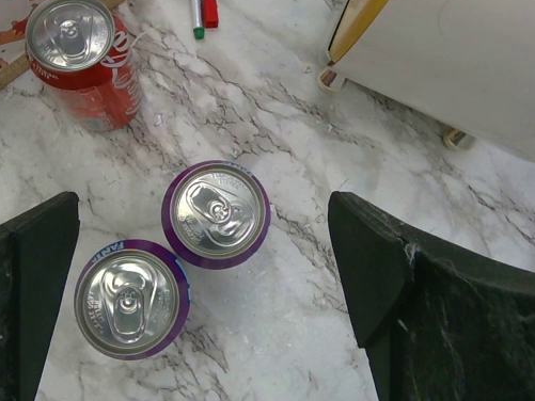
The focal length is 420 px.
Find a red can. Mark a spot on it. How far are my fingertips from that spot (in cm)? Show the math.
Where the fingertips would meet: at (203, 199), depth ≈ 14.9 cm
Red can: at (77, 42), depth ≈ 25.6 cm
Ahead = object depth - fingertip depth = 25.6 - 14.9 = 10.7 cm
Right of the fingertips ≈ -8.2 cm
Down from the fingertips ≈ -8.3 cm
Distance = √(ahead² + right² + down²) = √(10.7² + (-8.2)² + (-8.3)²) = 15.8 cm
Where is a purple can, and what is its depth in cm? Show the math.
Location: (215, 207)
Edges: (161, 214), (269, 214)
Apparent span = 269 - 161 = 108 px
True span ≈ 6.2 cm
Distance = focal length × true span / apparent span = 420 × 6.2 / 108 = 24.1 cm
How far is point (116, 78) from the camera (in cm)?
27.5
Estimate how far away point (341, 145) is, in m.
0.374
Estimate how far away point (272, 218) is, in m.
0.352
